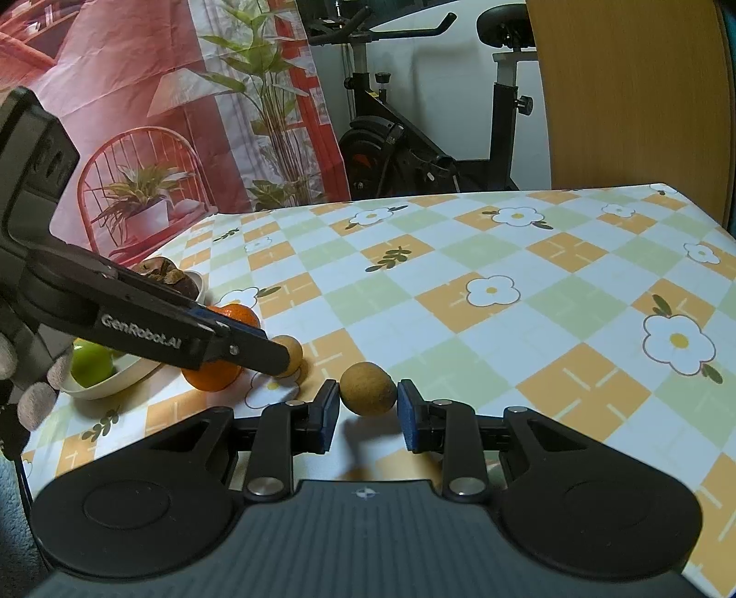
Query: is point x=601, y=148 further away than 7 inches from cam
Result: yes
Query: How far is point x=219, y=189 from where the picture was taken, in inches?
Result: About 38.2 inches.
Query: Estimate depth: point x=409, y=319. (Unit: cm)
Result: It's 23.2 centimeters away.
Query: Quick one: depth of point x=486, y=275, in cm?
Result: Close to 25.3 centimeters.
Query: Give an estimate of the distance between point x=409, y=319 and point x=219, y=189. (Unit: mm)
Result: Around 961 millimeters, point to point.
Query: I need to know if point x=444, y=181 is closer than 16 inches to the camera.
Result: no
